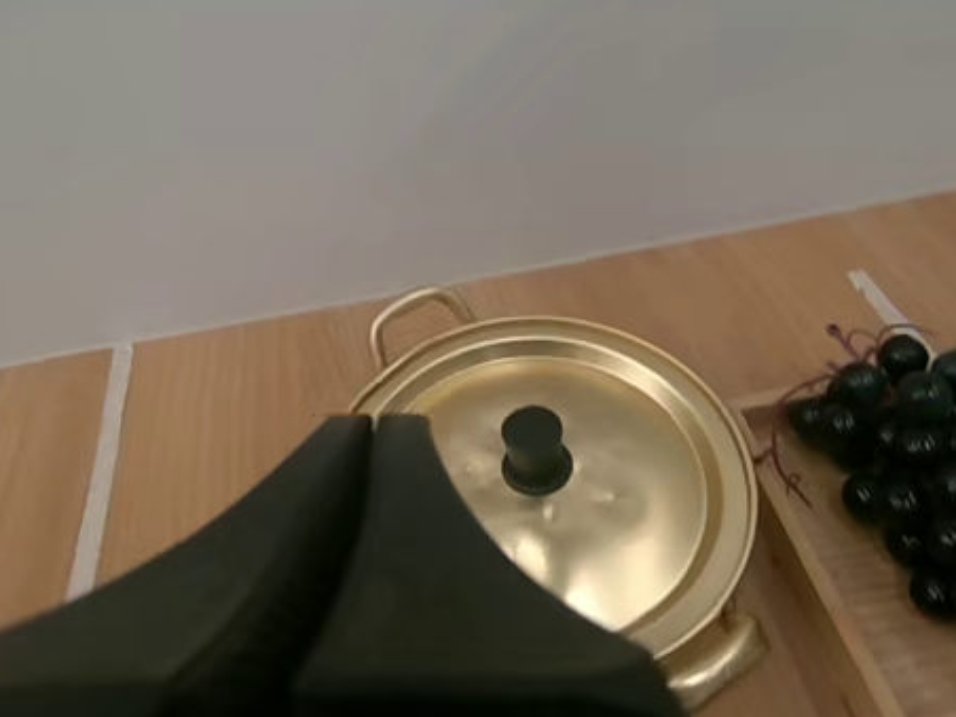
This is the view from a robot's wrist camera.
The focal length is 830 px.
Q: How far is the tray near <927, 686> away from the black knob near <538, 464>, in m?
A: 0.173 m
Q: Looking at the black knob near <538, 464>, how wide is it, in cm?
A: 2.4 cm
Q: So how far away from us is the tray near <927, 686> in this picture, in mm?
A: 312 mm
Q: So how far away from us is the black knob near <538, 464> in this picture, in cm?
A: 30.8 cm
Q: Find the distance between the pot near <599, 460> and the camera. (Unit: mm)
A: 327 mm
